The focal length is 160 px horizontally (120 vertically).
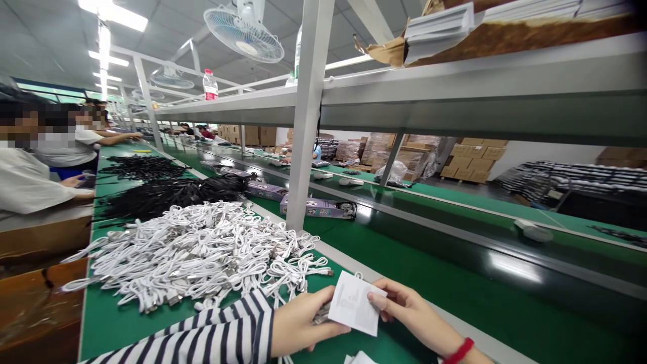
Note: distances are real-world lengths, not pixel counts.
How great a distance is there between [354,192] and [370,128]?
1.950ft

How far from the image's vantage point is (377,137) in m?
5.141

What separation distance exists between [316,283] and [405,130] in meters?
1.019

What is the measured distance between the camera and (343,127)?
112.7 cm

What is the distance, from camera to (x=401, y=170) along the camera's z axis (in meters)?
0.982

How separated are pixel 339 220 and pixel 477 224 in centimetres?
63.2

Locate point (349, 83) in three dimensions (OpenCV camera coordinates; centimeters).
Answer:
(5.1, -24.6, 29.8)

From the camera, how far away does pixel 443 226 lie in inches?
23.95

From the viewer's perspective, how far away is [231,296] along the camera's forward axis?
0.284 metres

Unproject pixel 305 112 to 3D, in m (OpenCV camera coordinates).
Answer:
(-0.035, -0.190, 0.327)

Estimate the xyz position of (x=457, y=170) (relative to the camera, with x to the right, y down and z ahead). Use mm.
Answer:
(4038, -440, 4763)

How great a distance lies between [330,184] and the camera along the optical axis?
3.412 ft

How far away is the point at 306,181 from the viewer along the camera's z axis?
406 mm

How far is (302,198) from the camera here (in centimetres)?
42.2

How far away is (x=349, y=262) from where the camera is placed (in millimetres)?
377
